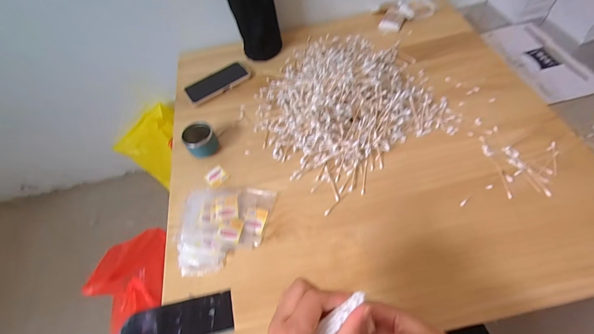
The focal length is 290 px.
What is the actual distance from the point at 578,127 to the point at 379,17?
1.739ft

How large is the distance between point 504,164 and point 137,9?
1026 millimetres

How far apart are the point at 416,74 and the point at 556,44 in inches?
16.36

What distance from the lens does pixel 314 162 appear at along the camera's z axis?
56.8cm

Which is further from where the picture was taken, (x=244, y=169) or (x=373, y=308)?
(x=244, y=169)

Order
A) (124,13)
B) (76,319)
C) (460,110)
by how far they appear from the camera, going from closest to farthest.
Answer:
(460,110)
(124,13)
(76,319)

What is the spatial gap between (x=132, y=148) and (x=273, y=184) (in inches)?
29.69

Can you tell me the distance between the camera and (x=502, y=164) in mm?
529

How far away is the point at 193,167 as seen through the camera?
0.60 m

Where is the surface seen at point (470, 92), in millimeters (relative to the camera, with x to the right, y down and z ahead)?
(378, -162, 631)

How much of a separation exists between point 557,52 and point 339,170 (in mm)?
682

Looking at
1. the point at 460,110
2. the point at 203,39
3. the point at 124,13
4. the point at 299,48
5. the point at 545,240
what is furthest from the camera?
the point at 203,39

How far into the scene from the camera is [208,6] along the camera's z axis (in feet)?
3.10

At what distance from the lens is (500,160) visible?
0.53 meters

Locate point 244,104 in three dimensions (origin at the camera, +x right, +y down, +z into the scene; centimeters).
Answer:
(-12.7, -14.9, 68.6)

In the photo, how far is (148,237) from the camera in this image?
28.73 inches

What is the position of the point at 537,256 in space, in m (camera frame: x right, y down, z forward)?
(0.366, 0.136, 0.445)

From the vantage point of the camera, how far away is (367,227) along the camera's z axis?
19.57 inches

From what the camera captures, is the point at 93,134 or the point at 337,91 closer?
the point at 337,91

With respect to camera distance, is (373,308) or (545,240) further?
(545,240)

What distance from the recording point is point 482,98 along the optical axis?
0.62 meters

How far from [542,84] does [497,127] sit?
0.849 feet

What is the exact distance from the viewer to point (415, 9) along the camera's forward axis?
765mm
